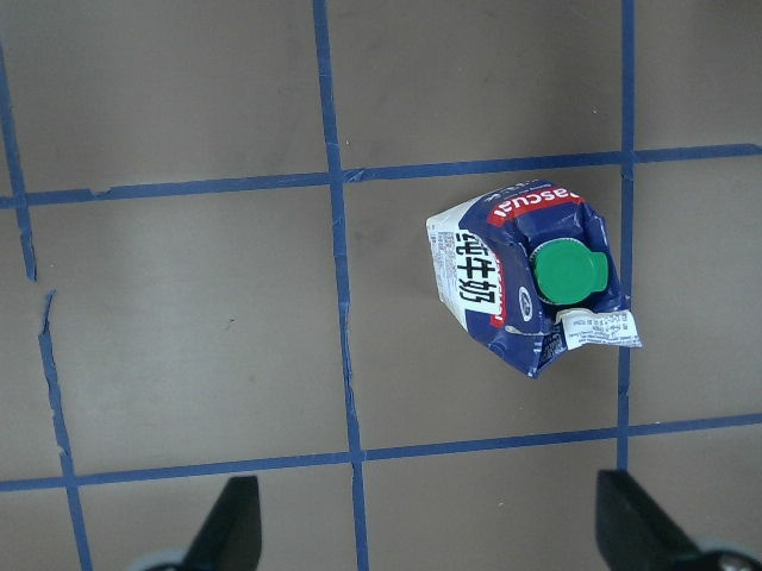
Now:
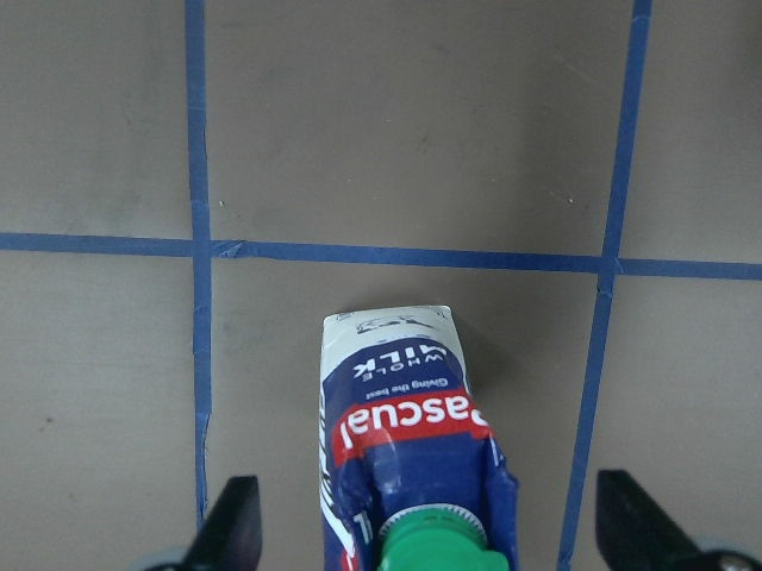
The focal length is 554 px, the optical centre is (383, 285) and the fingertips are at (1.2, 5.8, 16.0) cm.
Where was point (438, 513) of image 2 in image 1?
[562, 240]
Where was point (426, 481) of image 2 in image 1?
[551, 226]
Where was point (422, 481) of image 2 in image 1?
[549, 227]
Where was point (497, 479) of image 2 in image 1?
[591, 220]
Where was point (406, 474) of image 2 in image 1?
[539, 225]
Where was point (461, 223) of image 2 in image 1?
[518, 137]
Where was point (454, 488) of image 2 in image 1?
[568, 228]
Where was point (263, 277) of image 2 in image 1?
[380, 194]
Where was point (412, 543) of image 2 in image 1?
[551, 252]
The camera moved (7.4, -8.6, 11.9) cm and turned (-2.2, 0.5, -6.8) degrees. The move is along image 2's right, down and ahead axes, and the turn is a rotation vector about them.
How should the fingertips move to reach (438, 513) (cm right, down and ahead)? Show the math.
In image 1: (562, 240)
Lens distortion: small
Without the rotation = (562, 240) rotated by (2.2, -0.5, 6.8) degrees = (563, 240)
Shift in y = 240 - 513 = -273 px
Pixels from centre = 240 - 285 = -45 px
Depth = (focal length * move down - pixels from centre * move ahead) / shift = (554 * (-8.6) - (-45) * 11.9) / (-273) = (-4764.4 - (-535.5)) / (-273) = -4228.9 / (-273) = 15.5 cm
Right of the camera = (x - centre x) * depth / focal length = (438 - 383) * 15.5 / 554 = 1.5 cm
Down from the camera = (y - centre y) * depth / focal length = (513 - 285) * 15.5 / 554 = 6.4 cm
From the fingertips = (right, down, depth) - fingertips = (1.5, 6.4, 15.5) - (1.2, 5.8, 16.0) = (0.3, 0.6, -0.5) cm
Between the fingers? yes
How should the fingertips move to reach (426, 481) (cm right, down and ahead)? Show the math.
In image 1: (551, 226)
Lens distortion: small
Without the rotation = (551, 226) rotated by (2.2, -0.5, 6.8) degrees = (553, 225)
Shift in y = 225 - 481 = -256 px
Pixels from centre = 225 - 285 = -60 px
Depth = (focal length * move down - pixels from centre * move ahead) / shift = (554 * (-8.6) - (-60) * 11.9) / (-256) = (-4764.4 - (-714)) / (-256) = -4050.4 / (-256) = 15.8 cm
Right of the camera = (x - centre x) * depth / focal length = (426 - 383) * 15.8 / 554 = 1.2 cm
Down from the camera = (y - centre y) * depth / focal length = (481 - 285) * 15.8 / 554 = 5.6 cm
From the fingertips = (right, down, depth) - fingertips = (1.2, 5.6, 15.8) - (1.2, 5.8, 16.0) = (0.0, -0.2, -0.2) cm
Between the fingers? yes
